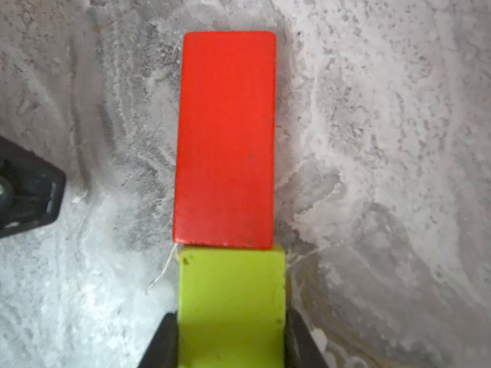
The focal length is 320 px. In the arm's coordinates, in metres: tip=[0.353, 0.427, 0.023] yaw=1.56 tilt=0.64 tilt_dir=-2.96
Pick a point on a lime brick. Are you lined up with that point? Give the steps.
Lime brick: pixel (229, 288)
Spot straight below the gripper: (235, 332)
Error right in the picture ≈ 0.000 m
Error up in the picture ≈ 0.014 m
Picture right, in the arm's axes = (cos(yaw), sin(yaw)) = (cos(1.56), sin(1.56)) = (0.011, 1.000)
Picture up, in the arm's axes = (-sin(yaw), cos(yaw)) = (-1.000, 0.011)
Move = error right × picture right + error up × picture up = 0.000 × (0.011, 1.000) + 0.014 × (-1.000, 0.011) = (-0.014, 0.000) m
New position = tip + move = (0.353, 0.427) + (-0.014, 0.000) = (0.339, 0.427) m
Length of the move = √((-0.014)² + 0.000²) = 0.014 m
Lined up (within 0.02 m)? 0.014 < 0.02, so yes
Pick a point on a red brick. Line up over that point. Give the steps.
Red brick: pixel (226, 136)
Spot straight below the gripper: (235, 332)
Error right in the picture ≈ -0.002 m
Error up in the picture ≈ 0.054 m
Picture right, in the arm's axes = (cos(yaw), sin(yaw)) = (cos(1.56), sin(1.56)) = (0.011, 1.000)
Picture up, in the arm's axes = (-sin(yaw), cos(yaw)) = (-1.000, 0.011)
Move = error right × picture right + error up × picture up = -0.002 × (0.011, 1.000) + 0.054 × (-1.000, 0.011) = (-0.054, -0.001) m
New position = tip + move = (0.353, 0.427) + (-0.054, -0.001) = (0.299, 0.426) m
Length of the move = √((-0.054)² + (-0.001)²) = 0.054 m
Lined up before moving (within 0.02 m)? 0.054 ≥ 0.02, so no
